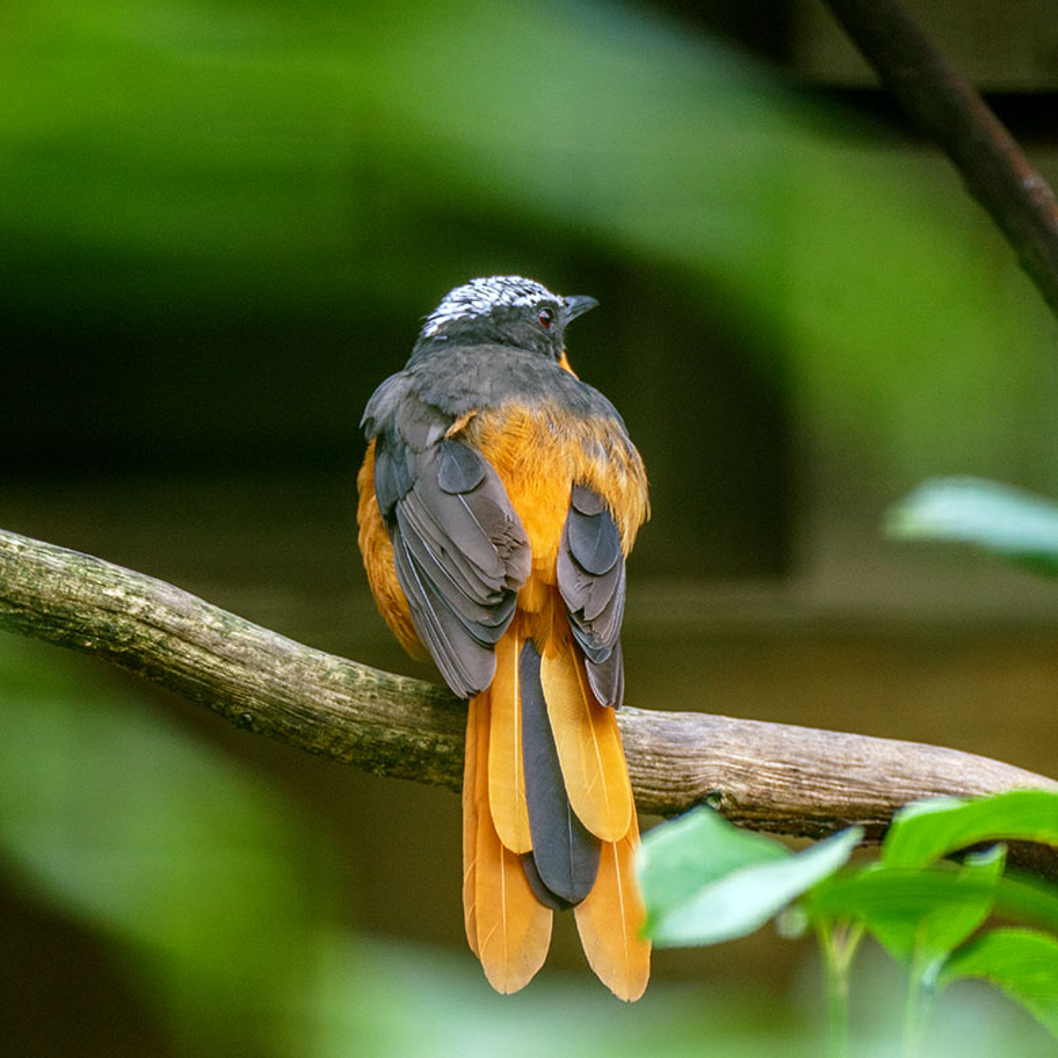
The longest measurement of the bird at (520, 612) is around 0.18 m.
